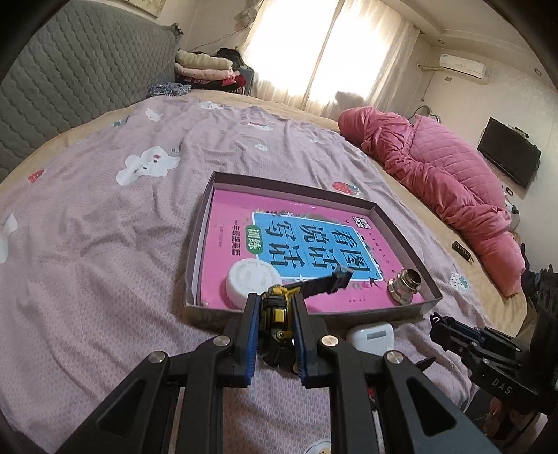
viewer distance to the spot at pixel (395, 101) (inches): 89.8
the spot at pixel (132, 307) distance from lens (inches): 5.4
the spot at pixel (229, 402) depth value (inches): 4.7
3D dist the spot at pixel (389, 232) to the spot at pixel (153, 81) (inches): 57.6
